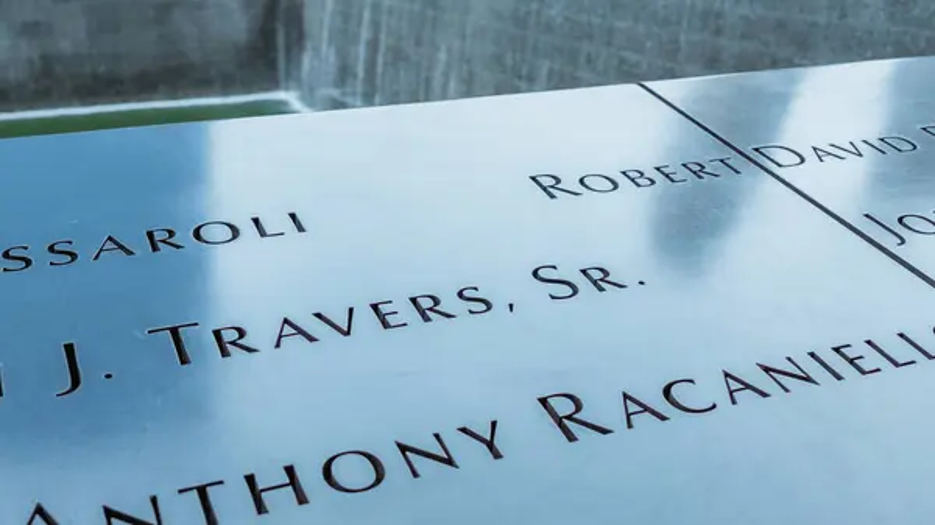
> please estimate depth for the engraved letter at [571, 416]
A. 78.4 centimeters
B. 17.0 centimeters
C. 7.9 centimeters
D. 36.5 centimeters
A. 78.4 centimeters
